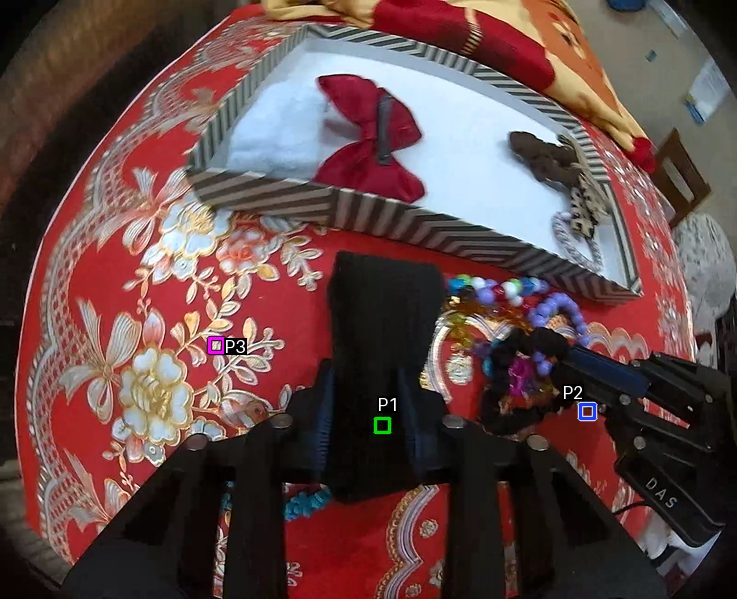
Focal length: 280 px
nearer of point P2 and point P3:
point P3
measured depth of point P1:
10 cm
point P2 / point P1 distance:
17 cm
